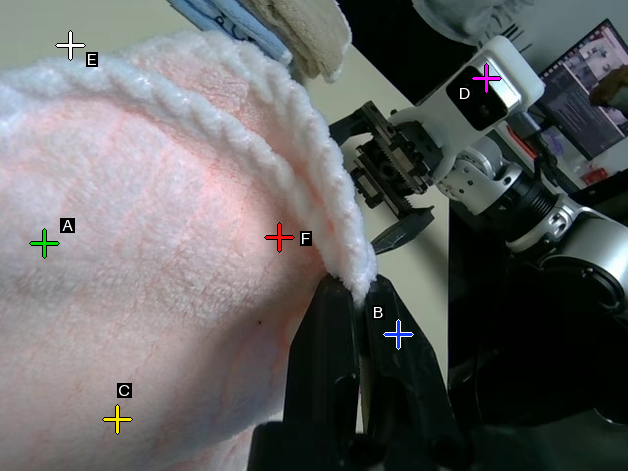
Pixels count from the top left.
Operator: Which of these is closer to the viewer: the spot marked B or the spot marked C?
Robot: the spot marked B
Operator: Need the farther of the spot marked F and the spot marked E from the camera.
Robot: the spot marked E
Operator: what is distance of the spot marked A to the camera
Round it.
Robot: 11 centimetres
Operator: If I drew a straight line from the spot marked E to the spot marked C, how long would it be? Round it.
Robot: 27 centimetres
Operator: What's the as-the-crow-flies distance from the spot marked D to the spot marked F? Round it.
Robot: 18 centimetres
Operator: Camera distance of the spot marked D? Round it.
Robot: 23 centimetres
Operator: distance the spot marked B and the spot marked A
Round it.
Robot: 10 centimetres
